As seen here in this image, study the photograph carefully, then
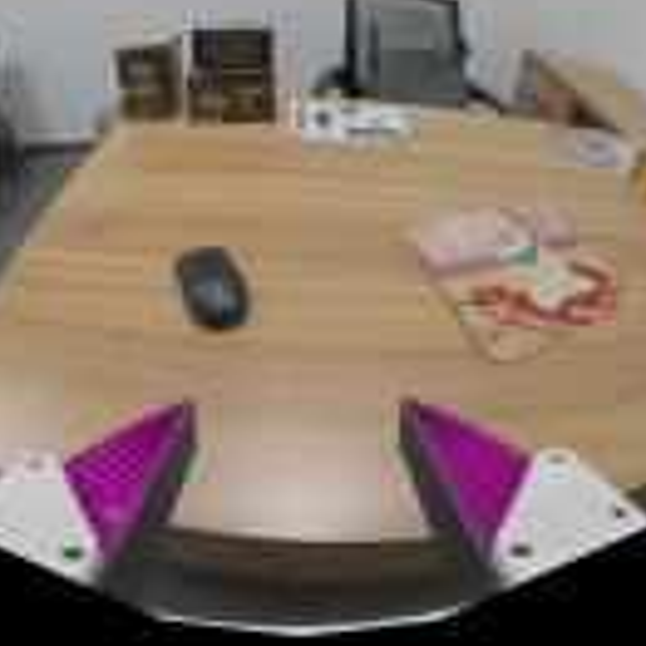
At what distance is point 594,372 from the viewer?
0.38 meters

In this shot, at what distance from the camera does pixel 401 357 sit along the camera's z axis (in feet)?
1.28

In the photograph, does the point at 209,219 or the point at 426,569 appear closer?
the point at 209,219

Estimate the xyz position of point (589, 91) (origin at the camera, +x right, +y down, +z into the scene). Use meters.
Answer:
(0.848, -0.665, 1.000)

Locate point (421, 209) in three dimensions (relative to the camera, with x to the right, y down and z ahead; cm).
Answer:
(12.9, -14.3, 53.3)

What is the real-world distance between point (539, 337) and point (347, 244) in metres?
0.24

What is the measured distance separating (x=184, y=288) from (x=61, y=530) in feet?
1.12

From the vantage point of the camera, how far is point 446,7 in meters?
1.15

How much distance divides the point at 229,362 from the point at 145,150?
0.42m

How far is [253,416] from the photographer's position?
1.128 ft

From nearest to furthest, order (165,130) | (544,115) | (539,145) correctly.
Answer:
1. (165,130)
2. (539,145)
3. (544,115)

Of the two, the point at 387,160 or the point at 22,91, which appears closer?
the point at 387,160

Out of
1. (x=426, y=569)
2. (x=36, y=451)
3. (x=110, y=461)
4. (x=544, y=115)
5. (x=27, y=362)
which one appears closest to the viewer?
(x=110, y=461)

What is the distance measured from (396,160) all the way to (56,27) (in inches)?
75.30

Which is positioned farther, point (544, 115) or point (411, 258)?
point (544, 115)

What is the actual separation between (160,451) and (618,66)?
2.05 meters

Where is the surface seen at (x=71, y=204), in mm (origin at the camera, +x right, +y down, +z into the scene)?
(-342, -148, 499)

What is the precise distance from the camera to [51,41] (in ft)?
4.66

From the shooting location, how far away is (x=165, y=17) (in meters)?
1.42

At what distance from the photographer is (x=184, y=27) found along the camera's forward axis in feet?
4.80

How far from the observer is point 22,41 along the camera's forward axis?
4.560 feet

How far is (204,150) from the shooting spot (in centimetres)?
60.0

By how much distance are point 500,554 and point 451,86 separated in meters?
1.40
